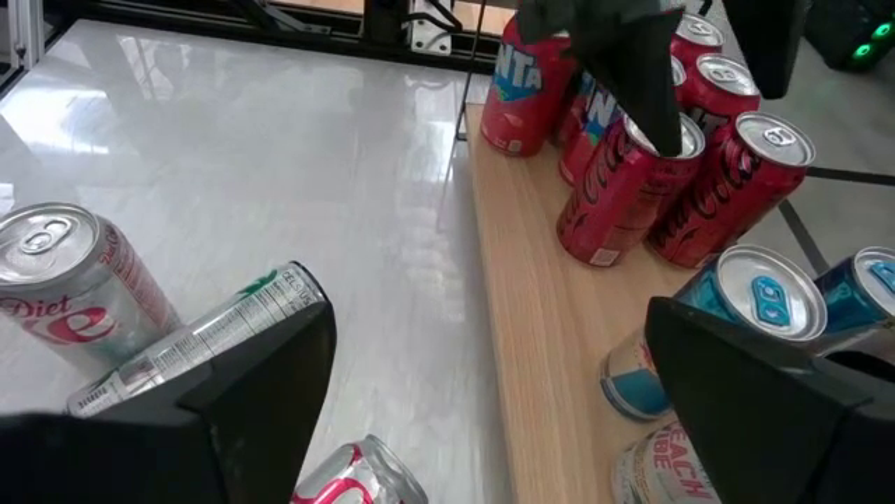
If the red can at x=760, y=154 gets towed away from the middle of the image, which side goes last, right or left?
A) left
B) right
A
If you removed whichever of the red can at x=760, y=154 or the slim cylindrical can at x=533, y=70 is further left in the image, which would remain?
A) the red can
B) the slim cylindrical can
A
